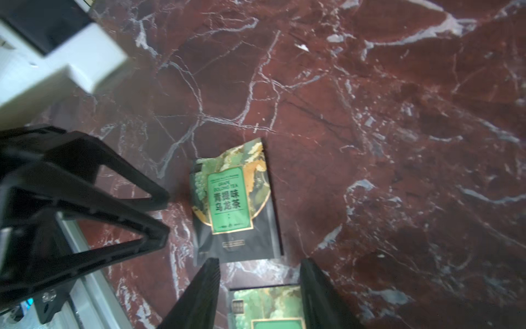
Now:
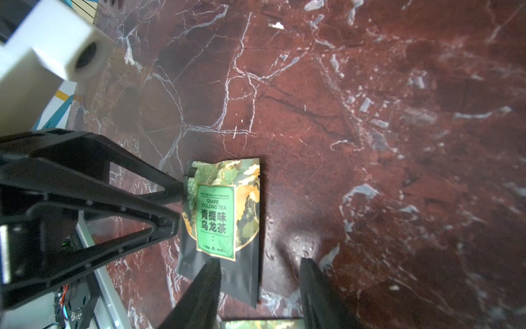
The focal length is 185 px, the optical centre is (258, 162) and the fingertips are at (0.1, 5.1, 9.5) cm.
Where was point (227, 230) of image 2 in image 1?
[241, 203]
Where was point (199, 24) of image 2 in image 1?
[227, 28]
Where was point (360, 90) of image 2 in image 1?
[366, 110]
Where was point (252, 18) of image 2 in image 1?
[280, 36]
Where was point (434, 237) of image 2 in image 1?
[411, 219]
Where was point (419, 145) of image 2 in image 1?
[405, 155]
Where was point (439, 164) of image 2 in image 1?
[417, 169]
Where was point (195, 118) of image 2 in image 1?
[215, 110]
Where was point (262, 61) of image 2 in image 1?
[287, 72]
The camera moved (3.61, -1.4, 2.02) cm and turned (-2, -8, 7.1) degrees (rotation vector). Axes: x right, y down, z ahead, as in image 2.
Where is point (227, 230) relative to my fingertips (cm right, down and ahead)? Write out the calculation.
Match in image 1: (241, 203)
Lens distortion: small
Without the rotation = (241, 203) rotated by (2, 8, -7.1) degrees = (272, 196)
Disparity in x = 272 − 227 = 45 px
Pixels from centre = 272 − 258 = 14 px
Depth = (focal length × move right − pixels from centre × move ahead) / disparity = (185 × 3.61 − 14 × 2.02) / 45 = (667.85 − 28.28) / 45 = 639.57 / 45 = 14.2 cm
Right of the camera ≈ -2.4 cm
Down from the camera ≈ 4.9 cm
From the fingertips = (right, down, depth) − fingertips = (-2.4, 4.9, 14.2) − (0.1, 5.1, 9.5) = (-2.5, -0.2, 4.7) cm
Would the fingertips close on that exact spot? no
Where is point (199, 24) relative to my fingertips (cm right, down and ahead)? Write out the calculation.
Match in image 1: (227, 28)
Lens distortion: small
Without the rotation = (227, 28) rotated by (2, 8, -7.1) degrees = (236, 24)
Disparity in x = 236 − 199 = 37 px
Pixels from centre = 236 − 258 = -22 px
Depth = (focal length × move right − pixels from centre × move ahead) / disparity = (185 × 3.61 − (-22) × 2.02) / 37 = (667.85 − (-44.44)) / 37 = 712.29 / 37 = 19.3 cm
Right of the camera ≈ -6.1 cm
Down from the camera ≈ -13.5 cm
From the fingertips = (right, down, depth) − fingertips = (-6.1, -13.5, 19.3) − (0.1, 5.1, 9.5) = (-6.2, -18.6, 9.8) cm
Would the fingertips close on that exact spot? no
